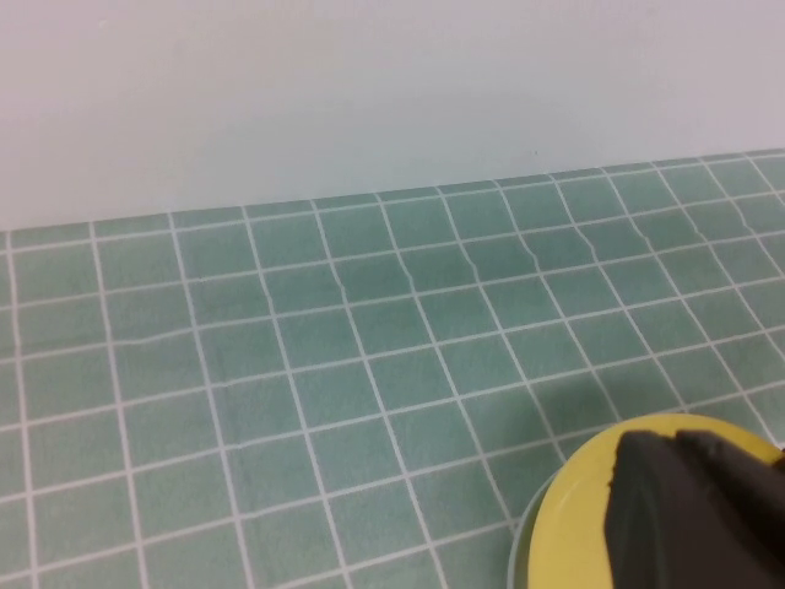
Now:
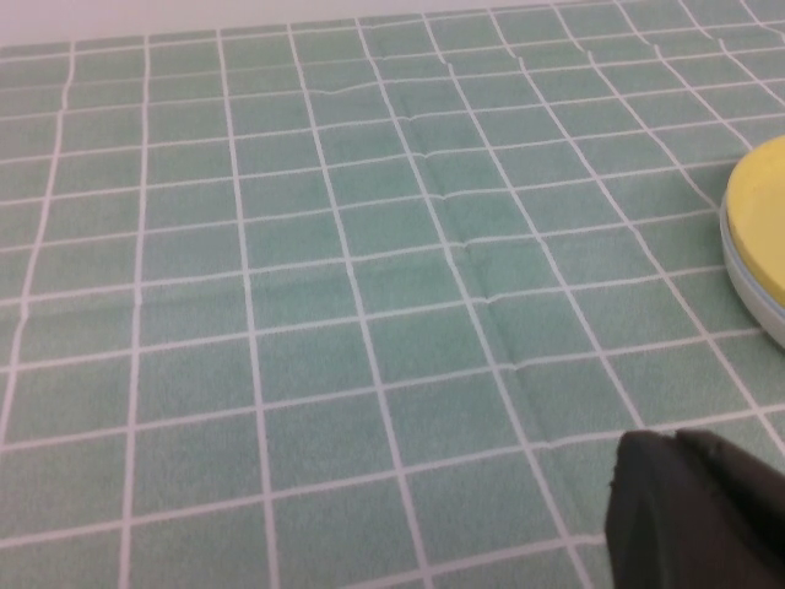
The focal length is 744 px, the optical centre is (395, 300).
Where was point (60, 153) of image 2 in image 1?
out of view
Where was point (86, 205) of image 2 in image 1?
out of view
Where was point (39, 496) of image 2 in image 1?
out of view
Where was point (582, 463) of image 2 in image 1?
out of view
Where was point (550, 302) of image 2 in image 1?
out of view
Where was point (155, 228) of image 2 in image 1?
out of view
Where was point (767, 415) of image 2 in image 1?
out of view
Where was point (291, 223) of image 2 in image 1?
out of view
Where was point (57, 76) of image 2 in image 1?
out of view
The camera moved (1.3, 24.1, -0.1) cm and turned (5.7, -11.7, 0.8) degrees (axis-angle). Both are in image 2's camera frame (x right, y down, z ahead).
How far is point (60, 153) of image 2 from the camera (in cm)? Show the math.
Same point in image 1: out of view, so can't triangulate
Depth by eye ~ 44.6 cm
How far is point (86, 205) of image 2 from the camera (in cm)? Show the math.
Same point in image 1: out of view, so can't triangulate
Depth by eye ~ 40.9 cm
